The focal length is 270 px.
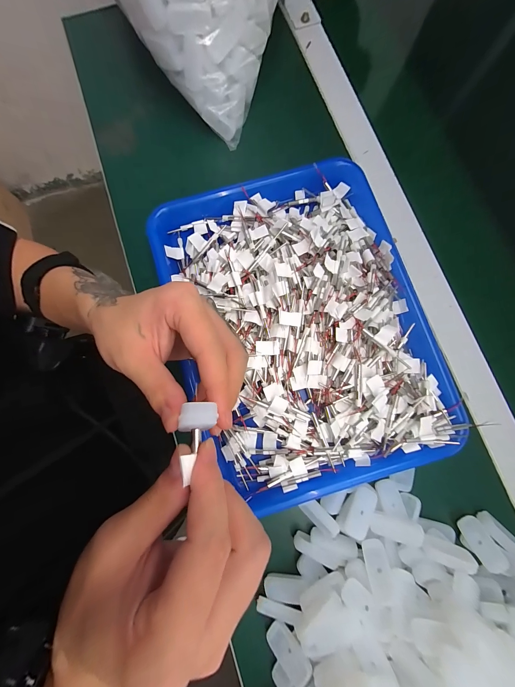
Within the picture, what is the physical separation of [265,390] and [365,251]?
18.0 cm

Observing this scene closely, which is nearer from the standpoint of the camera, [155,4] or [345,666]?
[345,666]

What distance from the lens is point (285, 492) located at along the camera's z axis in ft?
0.825

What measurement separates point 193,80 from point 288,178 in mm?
147

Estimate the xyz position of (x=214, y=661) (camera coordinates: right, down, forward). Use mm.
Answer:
(-19, 137, 117)

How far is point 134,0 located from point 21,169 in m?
1.077

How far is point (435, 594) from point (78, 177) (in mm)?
1510

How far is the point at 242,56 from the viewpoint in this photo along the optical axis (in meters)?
0.296

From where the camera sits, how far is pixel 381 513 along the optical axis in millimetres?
251

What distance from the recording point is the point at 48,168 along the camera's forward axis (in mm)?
1029

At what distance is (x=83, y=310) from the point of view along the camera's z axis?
201 millimetres

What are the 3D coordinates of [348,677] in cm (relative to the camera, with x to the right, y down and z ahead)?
(6.9, 25.3, 20.6)

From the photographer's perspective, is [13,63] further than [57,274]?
Yes

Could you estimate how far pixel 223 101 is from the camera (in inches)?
12.39

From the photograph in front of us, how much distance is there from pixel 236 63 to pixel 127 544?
1.430ft

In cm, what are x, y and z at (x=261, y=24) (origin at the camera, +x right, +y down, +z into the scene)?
(0.4, -33.8, 28.9)

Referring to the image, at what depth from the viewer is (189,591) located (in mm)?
106

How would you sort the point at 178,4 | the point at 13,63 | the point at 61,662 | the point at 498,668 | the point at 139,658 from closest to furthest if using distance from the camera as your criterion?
the point at 139,658 → the point at 61,662 → the point at 498,668 → the point at 178,4 → the point at 13,63

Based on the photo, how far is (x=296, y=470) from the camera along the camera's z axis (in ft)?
0.855

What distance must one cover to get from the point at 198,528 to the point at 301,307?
19.9 centimetres

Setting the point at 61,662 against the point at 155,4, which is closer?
the point at 61,662

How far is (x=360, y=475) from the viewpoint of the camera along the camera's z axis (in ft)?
0.826

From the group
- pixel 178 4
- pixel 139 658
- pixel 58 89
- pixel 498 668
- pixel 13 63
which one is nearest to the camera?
pixel 139 658
